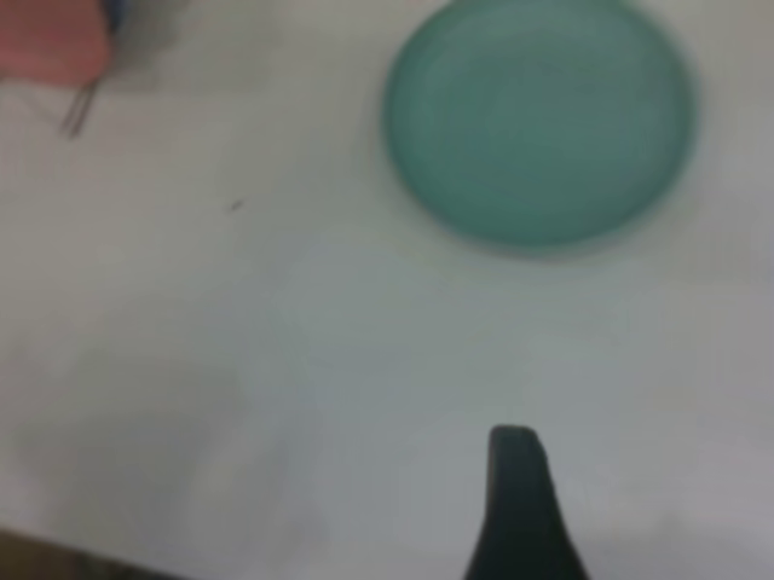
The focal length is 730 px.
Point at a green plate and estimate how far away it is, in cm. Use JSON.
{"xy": [538, 115], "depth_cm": 48.3}
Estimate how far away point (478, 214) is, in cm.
46.6
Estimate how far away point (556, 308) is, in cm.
44.4
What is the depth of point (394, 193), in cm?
48.6
